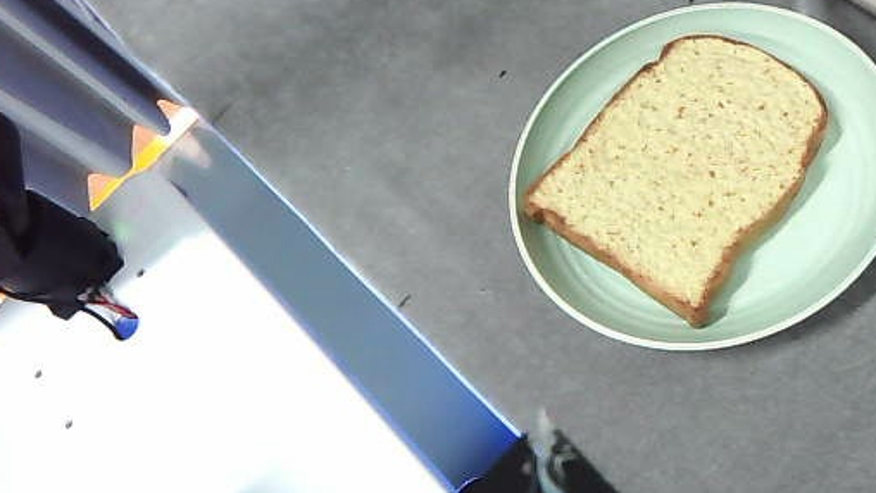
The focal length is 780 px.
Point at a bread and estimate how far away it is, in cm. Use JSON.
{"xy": [688, 166], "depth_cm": 39.9}
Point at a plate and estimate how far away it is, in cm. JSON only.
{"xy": [837, 223], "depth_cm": 38.4}
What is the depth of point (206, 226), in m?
0.51
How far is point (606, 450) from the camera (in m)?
0.38
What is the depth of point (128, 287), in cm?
51.2
